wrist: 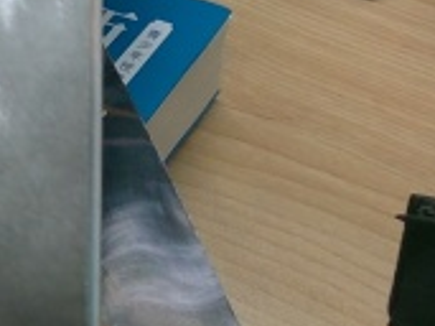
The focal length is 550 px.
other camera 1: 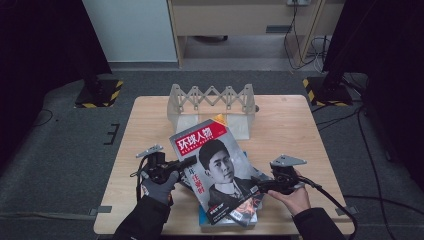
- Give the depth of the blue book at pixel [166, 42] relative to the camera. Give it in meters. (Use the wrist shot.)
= 0.171
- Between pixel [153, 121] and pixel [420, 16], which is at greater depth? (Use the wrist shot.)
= pixel [420, 16]
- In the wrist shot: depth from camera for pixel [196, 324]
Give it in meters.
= 0.113
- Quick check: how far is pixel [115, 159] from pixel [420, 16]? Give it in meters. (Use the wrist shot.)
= 0.165
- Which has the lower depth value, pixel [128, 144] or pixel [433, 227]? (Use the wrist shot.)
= pixel [433, 227]
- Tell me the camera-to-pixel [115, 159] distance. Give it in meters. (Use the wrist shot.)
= 0.135
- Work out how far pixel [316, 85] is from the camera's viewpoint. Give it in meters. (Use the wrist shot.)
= 0.223
